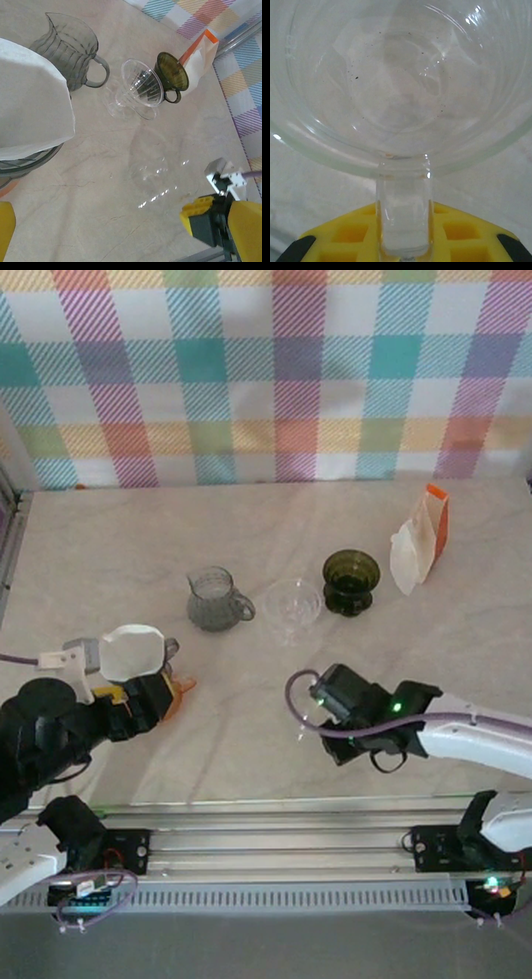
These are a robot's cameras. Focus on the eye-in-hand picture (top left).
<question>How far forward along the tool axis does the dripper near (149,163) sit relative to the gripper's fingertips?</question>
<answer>310 mm.</answer>
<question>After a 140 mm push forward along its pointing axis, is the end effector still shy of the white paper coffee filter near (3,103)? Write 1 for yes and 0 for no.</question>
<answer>0</answer>
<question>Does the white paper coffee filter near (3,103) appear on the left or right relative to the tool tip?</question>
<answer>Left.</answer>
